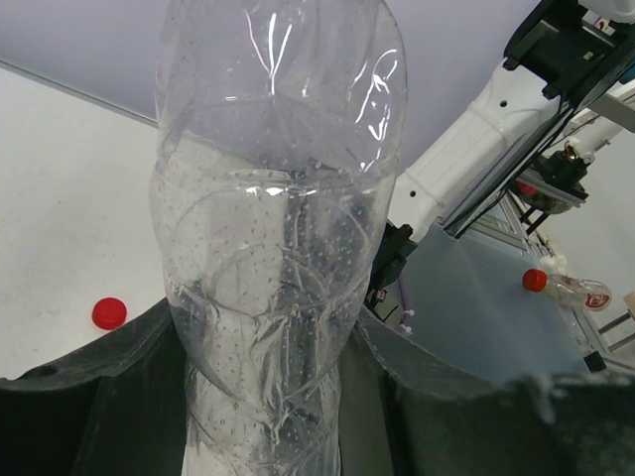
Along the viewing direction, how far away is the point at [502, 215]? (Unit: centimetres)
101.9 cm.
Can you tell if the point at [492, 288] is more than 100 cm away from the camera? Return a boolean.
False
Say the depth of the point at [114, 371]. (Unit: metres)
0.071 m.
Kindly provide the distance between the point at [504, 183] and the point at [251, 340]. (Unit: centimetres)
75.3 cm.
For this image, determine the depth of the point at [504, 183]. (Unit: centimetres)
76.4 cm.
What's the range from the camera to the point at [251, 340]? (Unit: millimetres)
99 mm.
